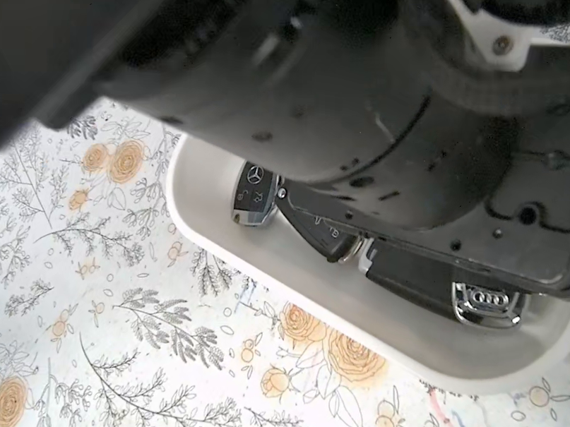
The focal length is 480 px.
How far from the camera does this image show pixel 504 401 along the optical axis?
24.2 cm

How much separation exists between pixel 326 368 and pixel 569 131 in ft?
0.658

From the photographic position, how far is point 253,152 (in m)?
0.102

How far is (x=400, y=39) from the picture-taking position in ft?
0.303

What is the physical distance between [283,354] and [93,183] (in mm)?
245

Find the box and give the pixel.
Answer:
[484,371]

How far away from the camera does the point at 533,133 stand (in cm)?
13.7

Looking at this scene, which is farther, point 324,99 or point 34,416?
point 34,416

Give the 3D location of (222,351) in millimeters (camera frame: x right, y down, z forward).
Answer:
(-41, 86, 325)

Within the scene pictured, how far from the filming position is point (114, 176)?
43.1 cm

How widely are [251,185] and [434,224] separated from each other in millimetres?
208

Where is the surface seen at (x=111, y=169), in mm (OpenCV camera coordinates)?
(-154, -38, 437)

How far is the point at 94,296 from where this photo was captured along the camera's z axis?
1.294 ft

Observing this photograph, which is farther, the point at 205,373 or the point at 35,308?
the point at 35,308

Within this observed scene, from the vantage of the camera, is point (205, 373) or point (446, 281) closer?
point (446, 281)

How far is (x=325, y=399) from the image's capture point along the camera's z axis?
0.284 m

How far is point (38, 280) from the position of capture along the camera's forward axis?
429mm

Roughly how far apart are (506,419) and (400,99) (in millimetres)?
204
